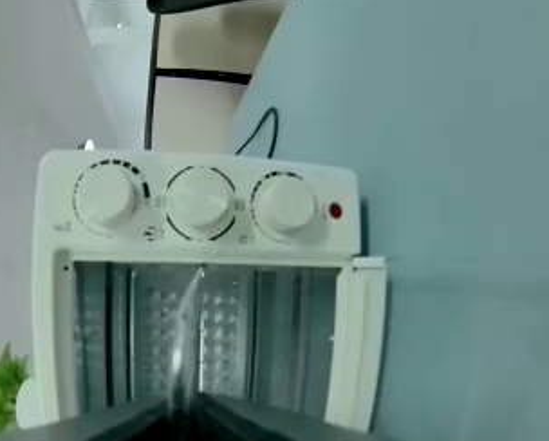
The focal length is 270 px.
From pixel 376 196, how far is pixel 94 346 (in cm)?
28.5

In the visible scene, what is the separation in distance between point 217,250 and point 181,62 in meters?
0.937

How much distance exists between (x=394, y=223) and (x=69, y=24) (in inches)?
154.47

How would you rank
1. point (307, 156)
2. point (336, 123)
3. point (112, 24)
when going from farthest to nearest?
point (112, 24) → point (307, 156) → point (336, 123)

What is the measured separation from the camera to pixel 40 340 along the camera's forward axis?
12.5 centimetres

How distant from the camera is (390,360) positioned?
0.204 metres

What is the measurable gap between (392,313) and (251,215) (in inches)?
5.35

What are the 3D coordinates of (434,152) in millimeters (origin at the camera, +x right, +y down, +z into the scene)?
(116, -50, 197)

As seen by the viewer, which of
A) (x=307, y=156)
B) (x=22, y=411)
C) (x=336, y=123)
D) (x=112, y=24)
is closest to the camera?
(x=22, y=411)

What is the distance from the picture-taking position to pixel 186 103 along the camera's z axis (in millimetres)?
863

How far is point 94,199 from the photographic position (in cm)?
14.3

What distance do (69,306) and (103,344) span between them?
69mm

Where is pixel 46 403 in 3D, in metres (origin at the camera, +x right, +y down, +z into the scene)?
(-0.150, 0.126, 0.117)

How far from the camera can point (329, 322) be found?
0.259 metres

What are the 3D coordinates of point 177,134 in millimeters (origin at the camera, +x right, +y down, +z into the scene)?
(-299, -286, 839)

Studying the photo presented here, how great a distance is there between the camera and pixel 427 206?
200 millimetres

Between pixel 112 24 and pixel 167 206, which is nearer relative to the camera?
pixel 167 206

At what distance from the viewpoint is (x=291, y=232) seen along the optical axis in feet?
0.678

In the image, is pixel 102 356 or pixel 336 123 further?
pixel 336 123

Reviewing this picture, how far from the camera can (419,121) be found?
8.23 inches

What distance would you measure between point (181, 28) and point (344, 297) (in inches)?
42.60

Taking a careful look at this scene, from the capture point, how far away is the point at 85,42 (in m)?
2.768
